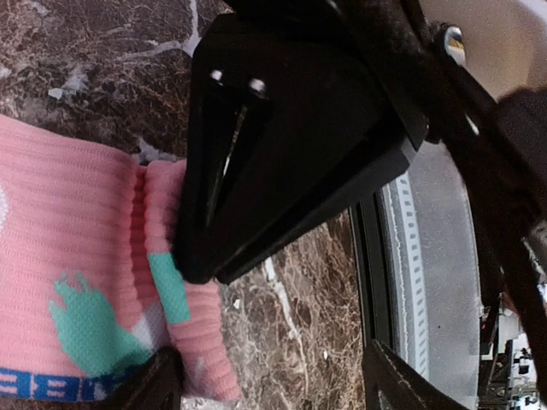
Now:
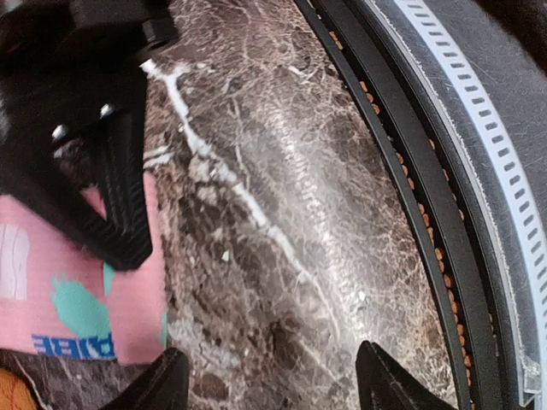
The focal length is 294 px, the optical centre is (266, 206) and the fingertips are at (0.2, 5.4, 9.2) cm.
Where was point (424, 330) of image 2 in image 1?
[355, 387]
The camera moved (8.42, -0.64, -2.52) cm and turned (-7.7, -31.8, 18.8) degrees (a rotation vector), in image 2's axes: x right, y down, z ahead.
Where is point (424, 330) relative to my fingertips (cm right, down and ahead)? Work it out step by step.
Match in image 1: (355, 387)
Lens distortion: significant, but it mostly cancels in the depth
Without the rotation = (355, 387) rotated by (7.7, 31.8, -18.8) degrees = (662, 325)
Disparity in x = 662 - 424 = 238 px
Pixels from centre = 662 - 266 = 396 px
Depth = (focal length * move right - pixels from centre * move ahead) / disparity = (294 * 8.42 - 396 * (-2.52)) / 238 = (2475.48 - (-997.92)) / 238 = 3473.4 / 238 = 14.6 cm
Right of the camera: about 9.4 cm
Down from the camera: about 7.4 cm
From the fingertips = (right, down, depth) - fingertips = (9.4, 7.4, 14.6) - (0.2, 5.4, 9.2) = (9.2, 2.0, 5.4) cm
Between the fingers? no
